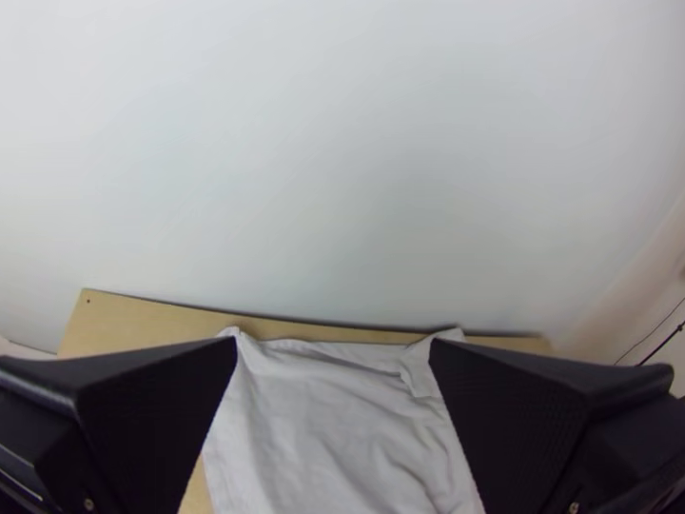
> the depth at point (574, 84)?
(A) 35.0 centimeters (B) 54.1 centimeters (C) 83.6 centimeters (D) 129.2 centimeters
A
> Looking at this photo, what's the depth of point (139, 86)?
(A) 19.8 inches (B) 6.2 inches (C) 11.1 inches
C
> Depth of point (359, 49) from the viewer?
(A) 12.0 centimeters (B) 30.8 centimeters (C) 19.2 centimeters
B
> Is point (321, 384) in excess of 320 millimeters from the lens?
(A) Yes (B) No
A
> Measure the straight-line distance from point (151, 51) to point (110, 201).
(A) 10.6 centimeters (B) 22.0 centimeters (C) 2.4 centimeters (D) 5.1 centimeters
B
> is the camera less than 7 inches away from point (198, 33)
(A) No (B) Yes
A
